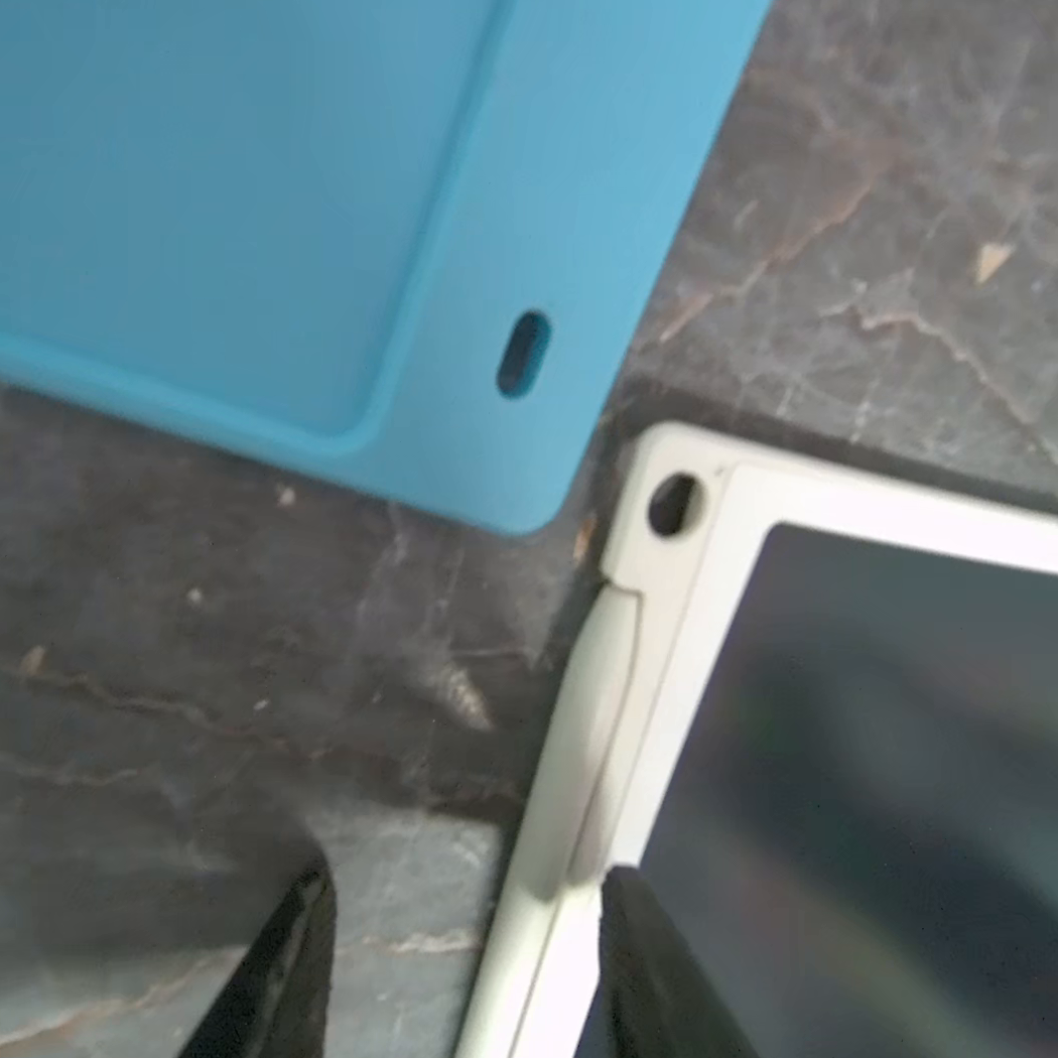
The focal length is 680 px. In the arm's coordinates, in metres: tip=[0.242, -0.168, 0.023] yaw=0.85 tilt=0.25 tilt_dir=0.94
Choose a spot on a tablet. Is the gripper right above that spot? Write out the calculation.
Tablet: at (977, 757)
Where the gripper would land: (435, 837)
Error right in the picture ≈ 0.098 m
Error up in the picture ≈ 0.001 m
Picture right, in the arm's axes = (cos(yaw), sin(yaw)) = (cos(0.85), sin(0.85)) = (0.660, 0.751)
Picture up, in the arm's axes = (-sin(yaw), cos(yaw)) = (-0.751, 0.660)
Move = error right * picture right + error up * picture up = 0.098 * (0.660, 0.751) + 0.001 * (-0.751, 0.660) = (0.064, 0.074) m
Goal = tip + move = (0.242, -0.168) + (0.064, 0.074) = (0.306, -0.094) m
Distance to move = sqrt(0.064^2 + 0.074^2) = 0.098 m
Lined up (within 0.02 m)? 0.098 >= 0.02, so no
